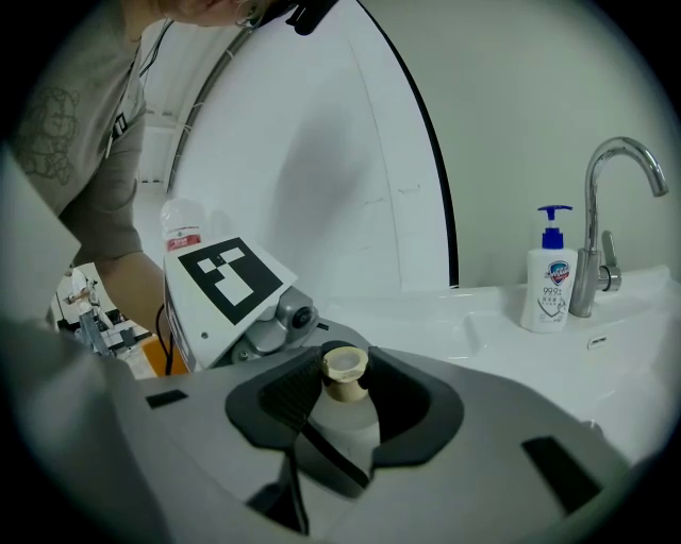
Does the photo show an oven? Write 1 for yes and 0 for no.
0
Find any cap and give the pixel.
(345,371)
